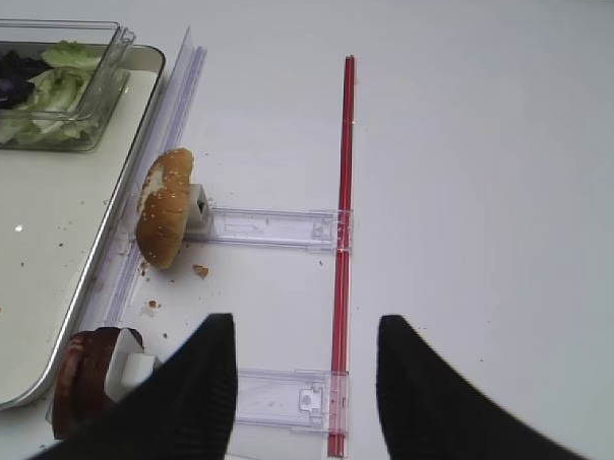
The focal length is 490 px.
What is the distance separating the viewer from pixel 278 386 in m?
0.335

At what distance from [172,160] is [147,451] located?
30.1 cm

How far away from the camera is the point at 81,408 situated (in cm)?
28.4

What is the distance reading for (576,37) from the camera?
0.555m

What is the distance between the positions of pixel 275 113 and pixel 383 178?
0.130 metres

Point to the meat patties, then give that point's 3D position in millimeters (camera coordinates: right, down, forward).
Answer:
(82,379), at (-126, 84, 284)

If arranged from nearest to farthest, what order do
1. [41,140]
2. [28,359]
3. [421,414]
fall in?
[421,414]
[28,359]
[41,140]

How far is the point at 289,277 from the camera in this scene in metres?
0.382

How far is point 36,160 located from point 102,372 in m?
0.253

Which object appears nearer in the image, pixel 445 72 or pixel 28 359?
pixel 28 359

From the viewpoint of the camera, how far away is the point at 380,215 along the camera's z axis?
416 mm

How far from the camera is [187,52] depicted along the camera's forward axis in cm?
53.9

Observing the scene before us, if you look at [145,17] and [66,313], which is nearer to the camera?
[66,313]

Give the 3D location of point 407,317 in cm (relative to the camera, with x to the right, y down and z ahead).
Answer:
(7.3, 6.4, 36.4)

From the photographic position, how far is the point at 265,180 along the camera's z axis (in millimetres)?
438

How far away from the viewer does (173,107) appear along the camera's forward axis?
0.491 metres

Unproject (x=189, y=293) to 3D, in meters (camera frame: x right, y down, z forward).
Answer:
(-0.088, 0.048, 0.375)

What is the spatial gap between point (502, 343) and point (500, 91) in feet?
0.896
